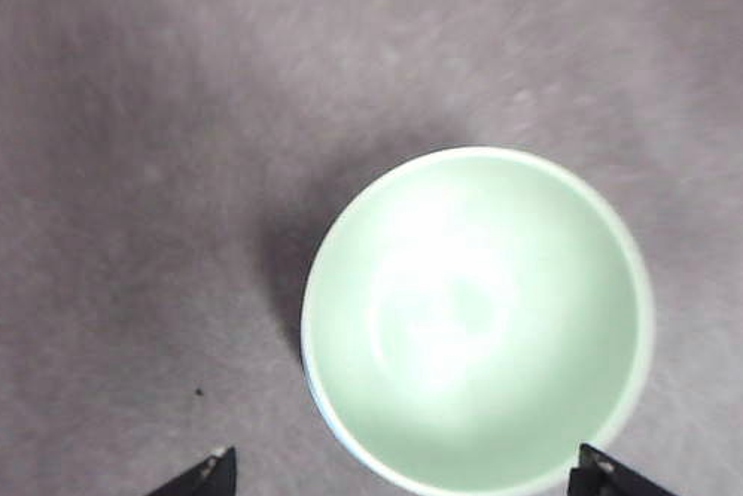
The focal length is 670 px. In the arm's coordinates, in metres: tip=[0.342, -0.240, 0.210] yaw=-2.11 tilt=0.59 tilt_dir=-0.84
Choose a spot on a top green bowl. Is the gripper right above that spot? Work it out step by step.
Top green bowl: at (477, 325)
Going straight down, the gripper lands at: (325, 470)
Gap right in the picture ≈ 0.076 m
Gap up in the picture ≈ 0.072 m
Picture right, in the arm's axes = (cos(yaw), sin(yaw)) = (cos(-2.11), sin(-2.11)) = (-0.513, -0.858)
Picture up, in the arm's axes = (-sin(yaw), cos(yaw)) = (0.858, -0.513)
Move = gap right × picture right + gap up × picture up = 0.076 × (-0.513, -0.858) + 0.072 × (0.858, -0.513) = (0.023, -0.102) m
Target = tip + move = (0.342, -0.240) + (0.023, -0.102) = (0.365, -0.342) m
Length of the move = √(0.023² + (-0.102)²) = 0.105 m
Lined up (within 0.02 m)? 0.105 ≥ 0.02, so no
